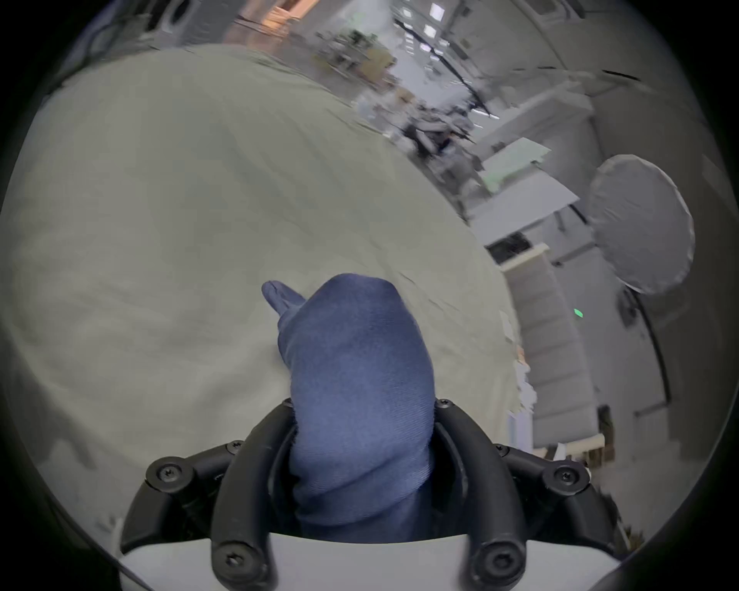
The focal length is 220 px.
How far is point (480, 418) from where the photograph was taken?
15.70 inches

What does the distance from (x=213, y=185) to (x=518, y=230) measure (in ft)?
10.905

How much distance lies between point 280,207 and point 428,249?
34.9 cm

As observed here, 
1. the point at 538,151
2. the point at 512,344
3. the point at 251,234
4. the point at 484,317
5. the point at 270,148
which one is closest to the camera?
the point at 251,234

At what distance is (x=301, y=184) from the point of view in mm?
297

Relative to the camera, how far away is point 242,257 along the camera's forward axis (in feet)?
0.657

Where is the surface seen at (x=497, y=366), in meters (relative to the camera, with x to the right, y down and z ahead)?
(0.379, 0.209, 0.560)

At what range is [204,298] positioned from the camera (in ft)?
0.529

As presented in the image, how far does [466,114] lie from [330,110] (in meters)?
3.673

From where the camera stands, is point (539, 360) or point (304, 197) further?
point (539, 360)

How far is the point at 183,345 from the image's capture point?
13.5 cm

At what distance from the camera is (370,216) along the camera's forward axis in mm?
386

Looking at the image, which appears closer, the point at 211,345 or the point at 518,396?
the point at 211,345

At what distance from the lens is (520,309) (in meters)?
1.129

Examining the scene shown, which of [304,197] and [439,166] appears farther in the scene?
[439,166]

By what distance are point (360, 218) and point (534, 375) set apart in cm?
115.1

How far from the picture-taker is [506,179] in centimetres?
300.6

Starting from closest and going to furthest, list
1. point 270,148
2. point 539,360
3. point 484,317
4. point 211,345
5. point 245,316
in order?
point 211,345
point 245,316
point 270,148
point 484,317
point 539,360

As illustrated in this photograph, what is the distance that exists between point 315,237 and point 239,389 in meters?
0.203

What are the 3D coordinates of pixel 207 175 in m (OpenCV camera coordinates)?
(-0.200, -0.150, 0.195)

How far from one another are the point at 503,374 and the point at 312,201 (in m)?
0.694

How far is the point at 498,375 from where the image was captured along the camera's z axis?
0.544 metres

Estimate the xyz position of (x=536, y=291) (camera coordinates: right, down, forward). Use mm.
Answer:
(1013, -31, 1086)
